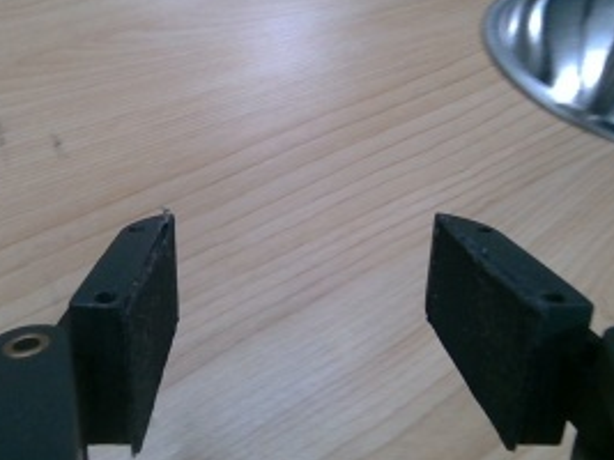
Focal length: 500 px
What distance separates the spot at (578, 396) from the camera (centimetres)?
7.5 cm
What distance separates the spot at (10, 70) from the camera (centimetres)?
22.4 cm
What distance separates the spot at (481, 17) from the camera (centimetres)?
29.6 cm
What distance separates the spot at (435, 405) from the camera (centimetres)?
15.9 cm
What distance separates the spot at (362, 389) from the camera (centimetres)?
15.8 cm
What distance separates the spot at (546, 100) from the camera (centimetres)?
25.3 cm
